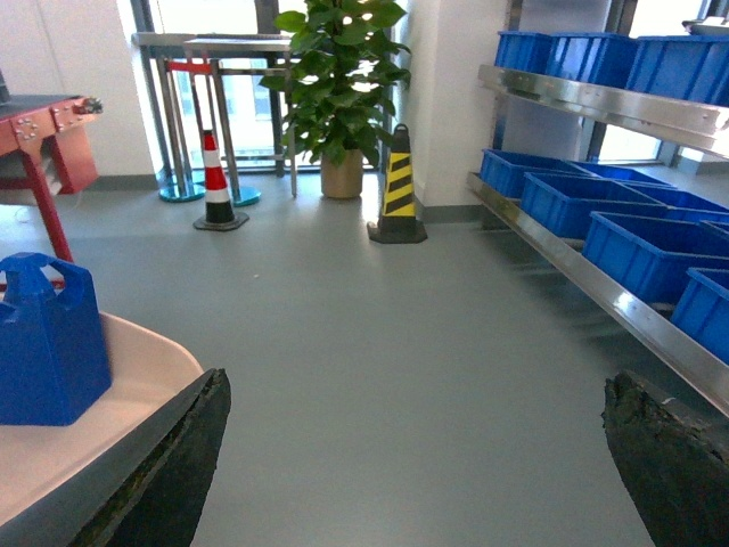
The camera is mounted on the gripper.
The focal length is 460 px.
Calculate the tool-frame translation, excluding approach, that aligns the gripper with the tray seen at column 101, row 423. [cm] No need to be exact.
Move 16 centimetres left and 12 centimetres down.
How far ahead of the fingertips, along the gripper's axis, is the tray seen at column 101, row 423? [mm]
99 millimetres ahead.
